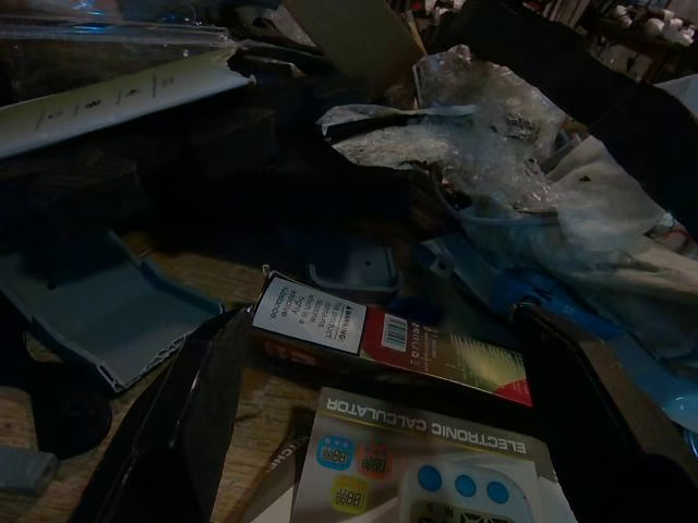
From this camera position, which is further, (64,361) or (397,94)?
(397,94)

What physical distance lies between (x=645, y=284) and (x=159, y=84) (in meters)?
0.197

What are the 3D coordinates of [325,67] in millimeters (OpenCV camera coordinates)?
(-11, -89, 216)

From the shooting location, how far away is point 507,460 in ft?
0.482

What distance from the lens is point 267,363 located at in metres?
0.177

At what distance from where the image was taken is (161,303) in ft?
0.598

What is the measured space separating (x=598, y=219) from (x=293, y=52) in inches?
6.26

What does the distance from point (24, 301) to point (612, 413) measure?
7.33 inches

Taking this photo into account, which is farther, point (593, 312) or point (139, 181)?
point (593, 312)

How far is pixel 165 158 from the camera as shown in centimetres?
16.0

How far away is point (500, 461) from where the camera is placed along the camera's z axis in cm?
14.6

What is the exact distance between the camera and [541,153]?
206 mm

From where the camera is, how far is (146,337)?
16.7 centimetres

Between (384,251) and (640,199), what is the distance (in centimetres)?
11.5

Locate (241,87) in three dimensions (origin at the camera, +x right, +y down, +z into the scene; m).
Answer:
(-0.040, -0.063, 0.170)

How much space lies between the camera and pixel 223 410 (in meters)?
0.087

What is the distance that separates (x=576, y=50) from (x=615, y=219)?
0.222ft

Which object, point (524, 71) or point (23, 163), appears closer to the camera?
point (23, 163)

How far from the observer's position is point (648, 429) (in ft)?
0.216

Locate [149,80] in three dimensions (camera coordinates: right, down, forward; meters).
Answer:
(-0.077, -0.067, 0.174)

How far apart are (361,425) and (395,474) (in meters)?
0.019
